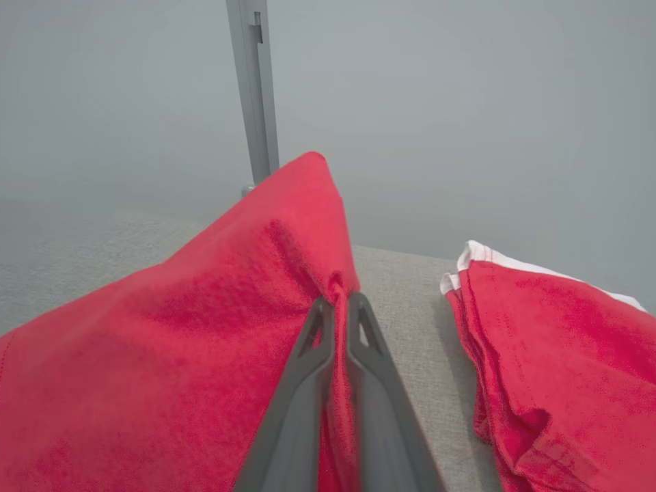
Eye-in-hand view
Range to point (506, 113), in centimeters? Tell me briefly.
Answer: The z-distance from the camera to point (506, 113) is 45.1 cm.
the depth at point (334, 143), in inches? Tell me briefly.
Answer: The range from the camera to point (334, 143) is 21.2 in.
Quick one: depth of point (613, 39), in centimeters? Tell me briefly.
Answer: Seen from the camera, point (613, 39) lies at a depth of 37.5 cm.
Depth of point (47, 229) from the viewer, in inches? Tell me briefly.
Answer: The z-distance from the camera to point (47, 229) is 12.6 in.
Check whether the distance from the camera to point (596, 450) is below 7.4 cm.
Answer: no
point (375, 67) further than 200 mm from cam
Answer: yes
